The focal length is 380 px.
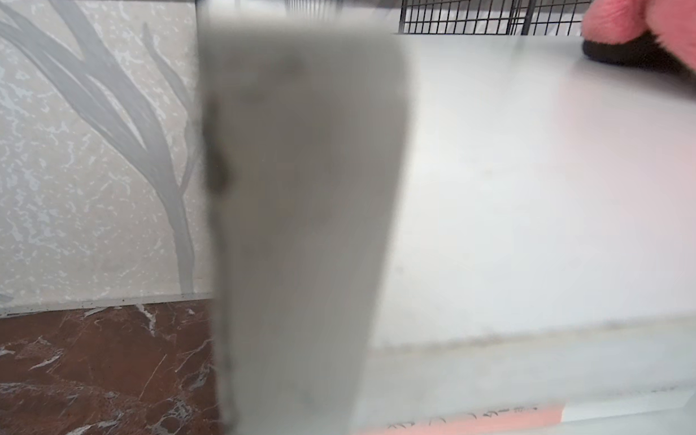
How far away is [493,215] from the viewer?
64 mm

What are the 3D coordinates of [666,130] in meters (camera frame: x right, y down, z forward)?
(0.072, -0.019, 0.105)

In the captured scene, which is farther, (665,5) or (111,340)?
(111,340)

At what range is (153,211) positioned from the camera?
0.462 meters

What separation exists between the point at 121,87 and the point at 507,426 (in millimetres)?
445

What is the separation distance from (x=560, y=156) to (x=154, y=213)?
0.482 meters

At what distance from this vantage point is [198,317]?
479 mm

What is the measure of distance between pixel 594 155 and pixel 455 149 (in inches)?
1.09

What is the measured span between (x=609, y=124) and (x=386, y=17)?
39.2 centimetres

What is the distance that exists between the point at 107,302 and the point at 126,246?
0.080 m

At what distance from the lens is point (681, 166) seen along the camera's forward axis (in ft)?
0.284

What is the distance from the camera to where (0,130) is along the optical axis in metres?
0.357

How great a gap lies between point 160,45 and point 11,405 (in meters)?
0.396

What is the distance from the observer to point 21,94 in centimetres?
35.1

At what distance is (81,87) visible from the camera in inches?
14.59

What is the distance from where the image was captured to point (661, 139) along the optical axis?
100 mm

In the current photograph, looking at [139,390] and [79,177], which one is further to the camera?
[79,177]

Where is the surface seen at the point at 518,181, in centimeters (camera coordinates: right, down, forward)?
(2.9, -0.6, 7.4)

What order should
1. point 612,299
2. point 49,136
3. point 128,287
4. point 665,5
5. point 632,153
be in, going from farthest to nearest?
point 128,287 > point 49,136 > point 665,5 > point 632,153 > point 612,299

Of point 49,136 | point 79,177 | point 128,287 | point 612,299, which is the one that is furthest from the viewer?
point 128,287

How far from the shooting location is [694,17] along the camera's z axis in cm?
13.8

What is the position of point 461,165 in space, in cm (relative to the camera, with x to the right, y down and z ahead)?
(2.0, -0.9, 7.7)
